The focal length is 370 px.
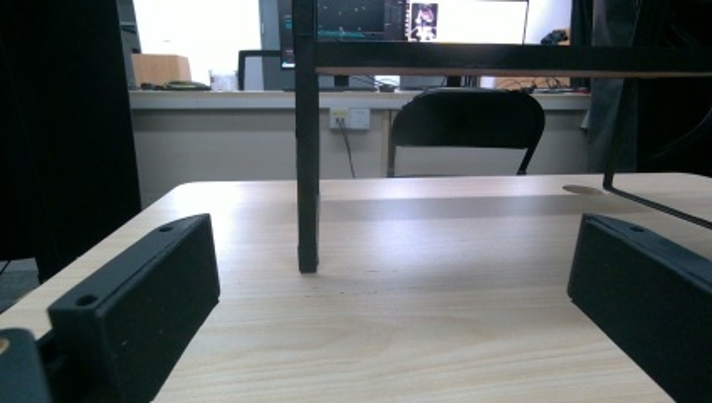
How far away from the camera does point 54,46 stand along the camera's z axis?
3.472 feet

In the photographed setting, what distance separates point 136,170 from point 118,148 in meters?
0.084

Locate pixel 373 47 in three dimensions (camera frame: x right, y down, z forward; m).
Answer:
(0.013, -0.113, 0.266)

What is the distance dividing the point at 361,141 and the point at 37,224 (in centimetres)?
111.9

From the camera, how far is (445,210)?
16.45 inches

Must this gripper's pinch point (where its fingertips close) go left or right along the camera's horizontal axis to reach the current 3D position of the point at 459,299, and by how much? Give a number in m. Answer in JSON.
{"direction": "right", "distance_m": 0.061}

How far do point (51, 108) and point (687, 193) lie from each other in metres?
1.512

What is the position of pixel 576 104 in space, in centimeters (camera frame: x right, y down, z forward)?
(92.6, -40.8, 152.0)

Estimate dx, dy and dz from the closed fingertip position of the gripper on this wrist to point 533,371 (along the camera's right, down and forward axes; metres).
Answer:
(0.082, 0.080, 0.073)

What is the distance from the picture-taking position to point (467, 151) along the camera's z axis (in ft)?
5.005

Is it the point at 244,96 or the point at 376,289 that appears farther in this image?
the point at 244,96

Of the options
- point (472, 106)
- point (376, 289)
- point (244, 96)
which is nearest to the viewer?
point (376, 289)

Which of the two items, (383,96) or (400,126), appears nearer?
(400,126)

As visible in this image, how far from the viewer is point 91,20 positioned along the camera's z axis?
106.5 cm

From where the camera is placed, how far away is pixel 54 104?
108.9 centimetres

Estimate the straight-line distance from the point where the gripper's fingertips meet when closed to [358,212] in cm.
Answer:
30.2

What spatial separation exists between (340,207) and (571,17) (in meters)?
1.889

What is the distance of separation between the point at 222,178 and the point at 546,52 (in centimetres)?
143.0

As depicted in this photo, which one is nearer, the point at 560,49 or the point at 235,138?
the point at 560,49

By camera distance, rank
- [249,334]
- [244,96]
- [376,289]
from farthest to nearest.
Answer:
[244,96] → [376,289] → [249,334]

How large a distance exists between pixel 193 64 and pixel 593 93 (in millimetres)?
3236

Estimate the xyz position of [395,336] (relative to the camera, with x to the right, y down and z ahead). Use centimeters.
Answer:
(2.3, 7.9, 21.4)

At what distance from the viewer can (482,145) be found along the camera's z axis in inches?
42.08

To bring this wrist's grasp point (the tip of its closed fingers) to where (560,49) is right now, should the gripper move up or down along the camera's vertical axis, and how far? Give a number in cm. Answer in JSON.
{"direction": "up", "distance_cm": 12.1}

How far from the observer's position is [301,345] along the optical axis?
8.25 inches

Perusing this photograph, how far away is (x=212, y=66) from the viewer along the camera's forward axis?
3.325m

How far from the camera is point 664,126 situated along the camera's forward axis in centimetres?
128.6
